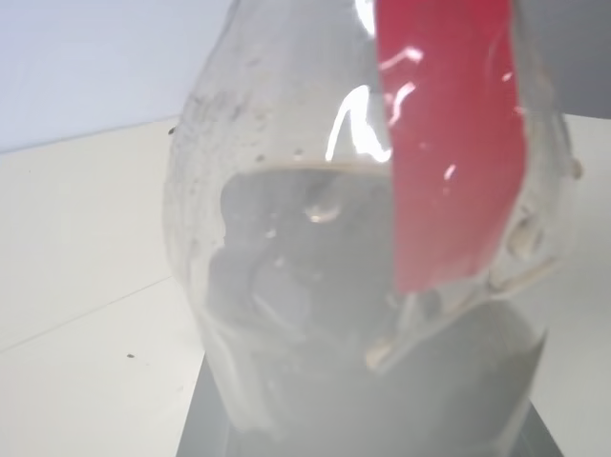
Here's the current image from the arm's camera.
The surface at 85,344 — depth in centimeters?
18.8
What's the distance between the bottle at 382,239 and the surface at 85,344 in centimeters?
15.6
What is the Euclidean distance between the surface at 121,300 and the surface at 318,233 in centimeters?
14.2
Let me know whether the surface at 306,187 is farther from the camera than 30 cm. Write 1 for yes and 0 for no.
0
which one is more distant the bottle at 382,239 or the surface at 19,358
surface at 19,358
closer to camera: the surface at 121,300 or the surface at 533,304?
surface at 533,304
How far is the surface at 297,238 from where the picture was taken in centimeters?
13.1
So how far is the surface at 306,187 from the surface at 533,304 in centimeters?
10.0
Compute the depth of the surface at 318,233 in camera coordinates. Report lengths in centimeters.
13.6
